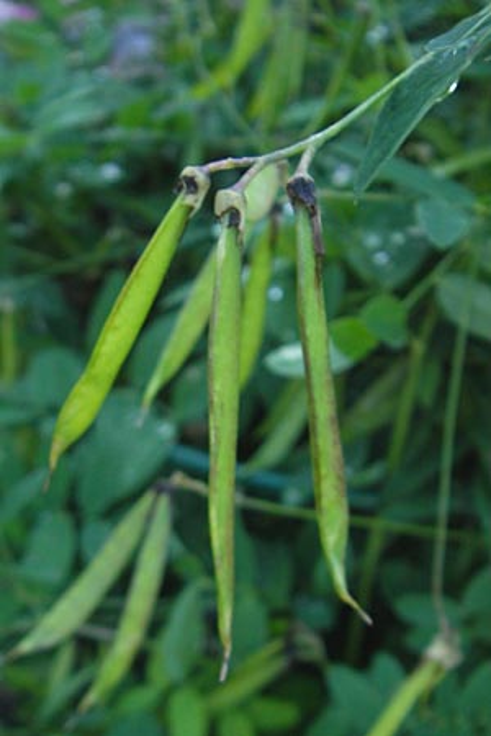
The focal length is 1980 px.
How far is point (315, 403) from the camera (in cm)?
24.9
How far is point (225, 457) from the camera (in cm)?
25.0
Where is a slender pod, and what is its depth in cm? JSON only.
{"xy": [223, 406], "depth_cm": 24.6}
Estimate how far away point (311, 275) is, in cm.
23.9
